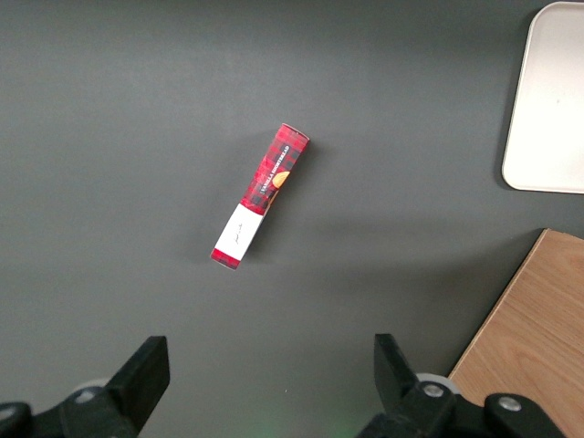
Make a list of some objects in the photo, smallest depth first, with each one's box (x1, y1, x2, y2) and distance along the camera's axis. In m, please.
red plaid box: [211, 124, 309, 269]; 0.448 m
white plastic tray: [503, 2, 584, 193]; 0.535 m

